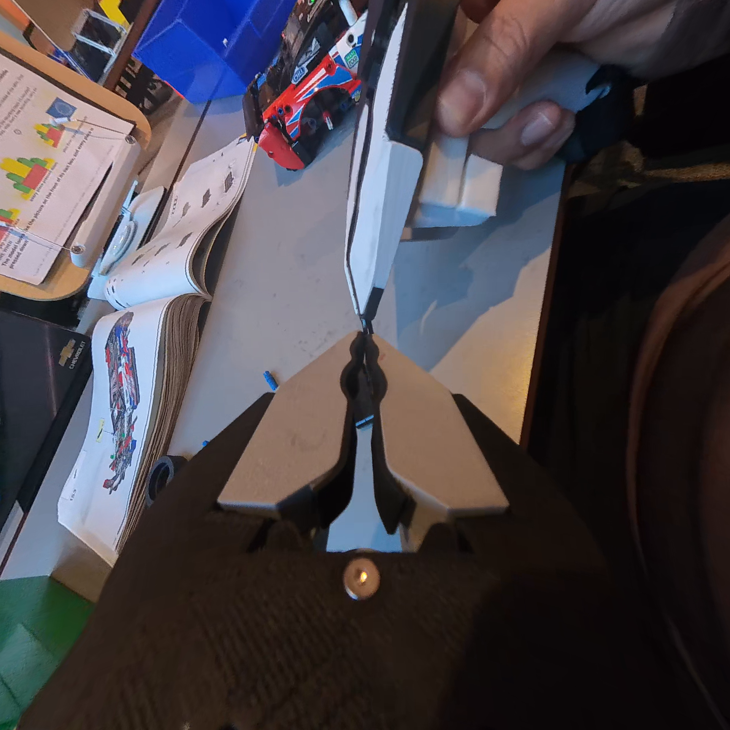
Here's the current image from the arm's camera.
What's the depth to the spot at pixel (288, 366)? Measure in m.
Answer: 0.238
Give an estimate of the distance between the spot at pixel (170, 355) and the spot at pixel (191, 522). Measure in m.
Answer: 0.284
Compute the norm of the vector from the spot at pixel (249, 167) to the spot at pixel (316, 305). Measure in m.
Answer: 0.267
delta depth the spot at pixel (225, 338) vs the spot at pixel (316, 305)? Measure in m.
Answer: 0.055
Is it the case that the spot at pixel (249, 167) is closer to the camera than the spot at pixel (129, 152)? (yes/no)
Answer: yes
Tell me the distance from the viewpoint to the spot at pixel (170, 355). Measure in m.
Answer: 0.297
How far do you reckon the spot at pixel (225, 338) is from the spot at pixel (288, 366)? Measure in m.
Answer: 0.101
